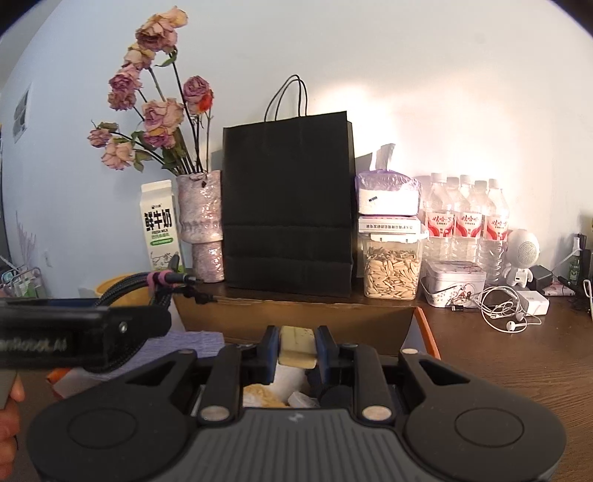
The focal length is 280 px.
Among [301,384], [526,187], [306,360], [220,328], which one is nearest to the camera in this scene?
[306,360]

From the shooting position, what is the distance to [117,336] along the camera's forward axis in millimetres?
103

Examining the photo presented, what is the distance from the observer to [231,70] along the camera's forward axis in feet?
1.711

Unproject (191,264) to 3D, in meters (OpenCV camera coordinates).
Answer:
(-0.252, -0.009, 0.625)

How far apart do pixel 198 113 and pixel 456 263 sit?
507 mm

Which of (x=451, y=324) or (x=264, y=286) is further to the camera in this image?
(x=264, y=286)

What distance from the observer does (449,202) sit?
0.464 metres

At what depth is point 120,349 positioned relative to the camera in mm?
104

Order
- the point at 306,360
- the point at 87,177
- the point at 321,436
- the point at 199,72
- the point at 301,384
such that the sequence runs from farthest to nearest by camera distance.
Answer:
the point at 87,177 → the point at 199,72 → the point at 301,384 → the point at 306,360 → the point at 321,436

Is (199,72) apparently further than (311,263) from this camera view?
Yes

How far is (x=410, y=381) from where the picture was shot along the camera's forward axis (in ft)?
0.236

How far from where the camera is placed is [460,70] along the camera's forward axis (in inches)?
15.16

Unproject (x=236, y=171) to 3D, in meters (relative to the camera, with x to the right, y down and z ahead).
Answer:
(-0.116, -0.183, 0.496)

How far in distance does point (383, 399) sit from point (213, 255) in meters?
0.554

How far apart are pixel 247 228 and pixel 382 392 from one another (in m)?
0.483

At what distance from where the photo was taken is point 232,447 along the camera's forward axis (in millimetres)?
44

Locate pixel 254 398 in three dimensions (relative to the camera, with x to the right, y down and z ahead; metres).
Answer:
(-0.032, 0.097, 0.188)

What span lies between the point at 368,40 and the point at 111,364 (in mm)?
658

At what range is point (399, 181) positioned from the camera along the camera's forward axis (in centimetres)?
39.1

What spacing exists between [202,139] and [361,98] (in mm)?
360

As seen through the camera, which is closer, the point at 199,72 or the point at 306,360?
the point at 306,360

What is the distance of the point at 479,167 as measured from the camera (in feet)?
1.461

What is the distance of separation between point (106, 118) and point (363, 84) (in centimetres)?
83.6
